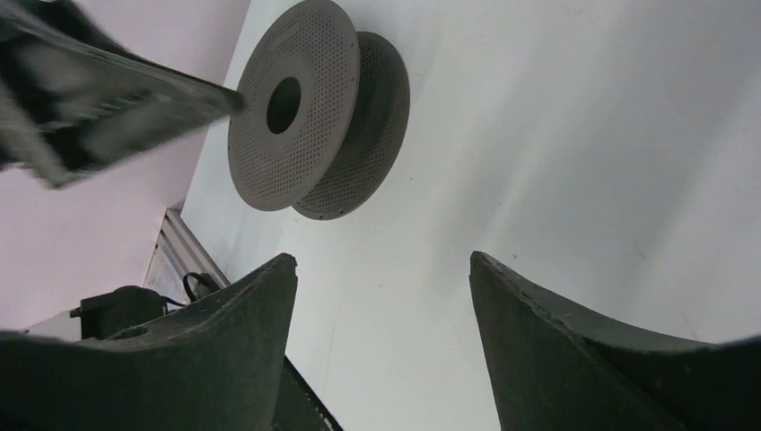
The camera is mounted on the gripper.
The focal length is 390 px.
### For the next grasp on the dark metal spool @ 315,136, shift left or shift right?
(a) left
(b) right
a

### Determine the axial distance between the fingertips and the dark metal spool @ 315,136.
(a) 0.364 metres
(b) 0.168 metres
b

